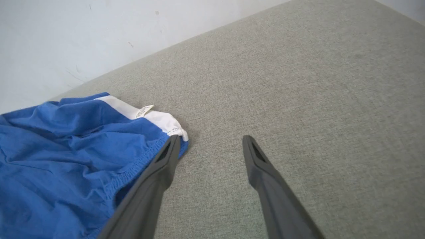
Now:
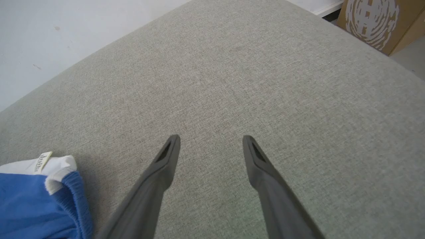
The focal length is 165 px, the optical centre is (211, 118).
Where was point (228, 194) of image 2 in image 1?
[353, 199]
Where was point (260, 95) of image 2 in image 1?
[389, 108]
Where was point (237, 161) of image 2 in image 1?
[364, 169]
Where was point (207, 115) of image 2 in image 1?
[328, 116]
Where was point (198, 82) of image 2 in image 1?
[314, 83]
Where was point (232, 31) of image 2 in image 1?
[348, 38]
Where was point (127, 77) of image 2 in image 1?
[233, 67]
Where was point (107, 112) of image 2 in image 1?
[215, 95]
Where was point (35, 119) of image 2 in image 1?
[140, 89]
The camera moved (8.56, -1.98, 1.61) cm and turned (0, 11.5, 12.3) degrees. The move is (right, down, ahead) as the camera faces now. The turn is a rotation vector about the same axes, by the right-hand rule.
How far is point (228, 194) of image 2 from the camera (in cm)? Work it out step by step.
Match in image 1: (353, 199)
Lens distortion: too large to triangulate
Depth ≈ 13.5 cm
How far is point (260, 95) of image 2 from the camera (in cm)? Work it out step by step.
Match in image 1: (389, 108)
Lens distortion: too large to triangulate
Depth ≈ 17.1 cm
